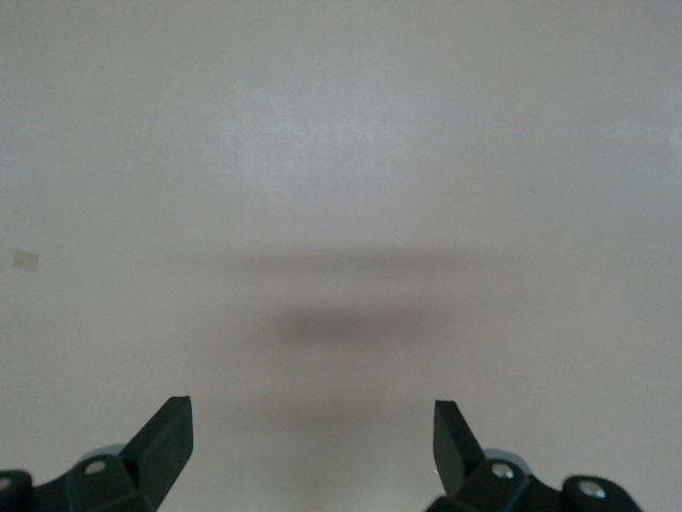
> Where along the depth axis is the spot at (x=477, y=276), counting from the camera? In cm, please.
55.1 centimetres
